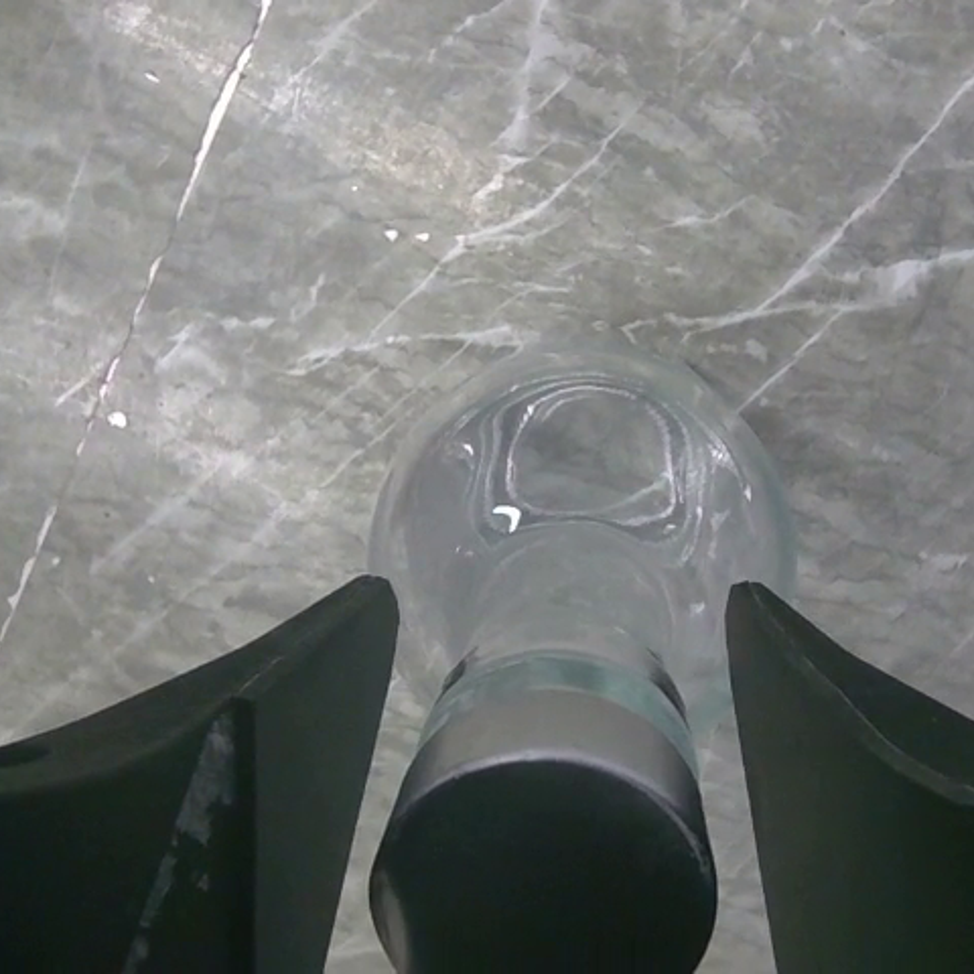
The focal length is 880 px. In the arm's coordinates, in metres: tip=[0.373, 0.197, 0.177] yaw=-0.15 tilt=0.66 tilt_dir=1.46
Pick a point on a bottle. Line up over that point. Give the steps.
Bottle: pixel (581, 512)
Where the gripper would land: (554, 593)
Error right in the picture: about -0.003 m
Error up in the picture: about -0.028 m, ignoring height (the point only appears above the landing spot because of the viewpoint)
Picture right, in the arm's axes = (cos(yaw), sin(yaw)) = (cos(-0.15), sin(-0.15)) = (0.989, -0.149)
Picture up, in the arm's axes = (-sin(yaw), cos(yaw)) = (0.149, 0.989)
Move = error right * picture right + error up * picture up = -0.003 * (0.989, -0.149) + (-0.028) * (0.149, 0.989) = (-0.007, -0.027) m
Goal = tip + move = (0.373, 0.197) + (-0.007, -0.027) = (0.366, 0.170) m
Distance to move = sqrt((-0.007)^2 + (-0.027)^2) = 0.028 m
Already lined up (within 0.02 m)? 0.028 >= 0.02, so no
